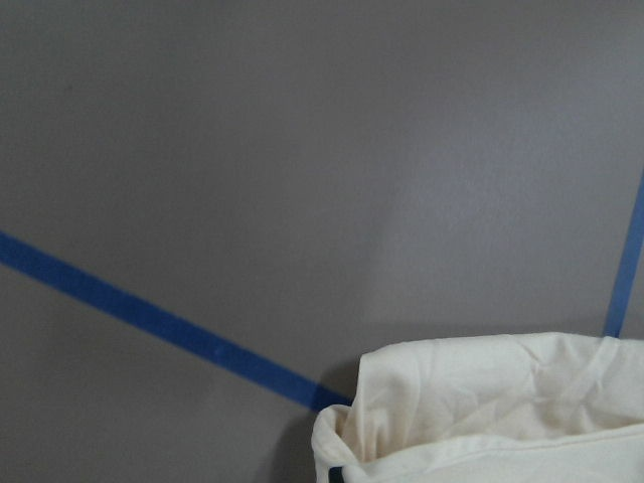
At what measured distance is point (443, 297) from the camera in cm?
21.5

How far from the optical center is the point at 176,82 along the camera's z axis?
8.08 inches

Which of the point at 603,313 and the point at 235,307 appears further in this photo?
the point at 603,313

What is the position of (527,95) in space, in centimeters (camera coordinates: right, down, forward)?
(11.0, -8.0, 25.1)

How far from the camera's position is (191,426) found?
181 millimetres

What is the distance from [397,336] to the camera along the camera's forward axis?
0.206m

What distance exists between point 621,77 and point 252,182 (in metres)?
0.225

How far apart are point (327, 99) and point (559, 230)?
0.442ft

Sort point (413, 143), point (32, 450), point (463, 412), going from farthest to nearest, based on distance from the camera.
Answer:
point (413, 143) → point (463, 412) → point (32, 450)

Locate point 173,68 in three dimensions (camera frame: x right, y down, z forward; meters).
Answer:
(-0.066, -0.077, 0.206)

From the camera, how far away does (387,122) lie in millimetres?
227

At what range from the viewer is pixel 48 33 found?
196 millimetres

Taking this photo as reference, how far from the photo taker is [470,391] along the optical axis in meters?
0.201

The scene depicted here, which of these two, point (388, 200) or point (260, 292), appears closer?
point (260, 292)

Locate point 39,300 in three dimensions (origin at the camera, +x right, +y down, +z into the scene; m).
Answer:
(-0.107, 0.021, 0.177)

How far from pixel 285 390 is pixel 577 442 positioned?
0.449ft

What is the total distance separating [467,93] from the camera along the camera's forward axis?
241 mm

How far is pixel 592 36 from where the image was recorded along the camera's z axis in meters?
0.270

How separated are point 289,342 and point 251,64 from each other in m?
0.127

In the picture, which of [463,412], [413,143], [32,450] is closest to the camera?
[32,450]

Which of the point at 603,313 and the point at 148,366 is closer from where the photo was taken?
the point at 148,366

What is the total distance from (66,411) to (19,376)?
0.021 metres

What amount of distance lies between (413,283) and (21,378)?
0.161 meters
